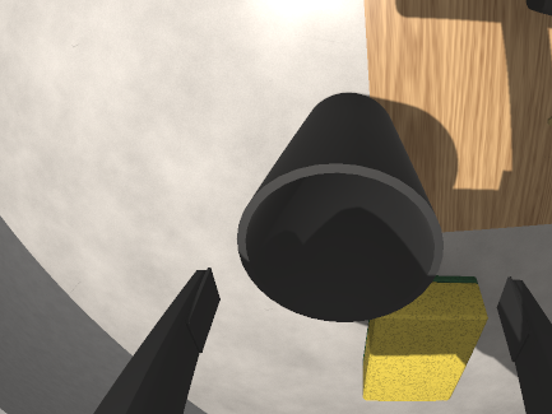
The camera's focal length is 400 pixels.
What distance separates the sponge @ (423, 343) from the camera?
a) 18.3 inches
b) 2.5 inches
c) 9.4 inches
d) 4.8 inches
c
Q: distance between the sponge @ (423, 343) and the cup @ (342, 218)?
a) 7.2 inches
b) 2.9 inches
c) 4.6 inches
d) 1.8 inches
c
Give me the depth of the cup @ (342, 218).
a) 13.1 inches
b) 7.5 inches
b
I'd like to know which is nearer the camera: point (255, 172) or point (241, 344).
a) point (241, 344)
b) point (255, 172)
b
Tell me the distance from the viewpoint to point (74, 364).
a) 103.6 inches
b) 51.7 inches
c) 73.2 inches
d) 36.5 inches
c
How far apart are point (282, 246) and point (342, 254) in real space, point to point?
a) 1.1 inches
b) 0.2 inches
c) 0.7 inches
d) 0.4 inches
a
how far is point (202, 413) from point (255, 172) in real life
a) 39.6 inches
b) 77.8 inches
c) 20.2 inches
b
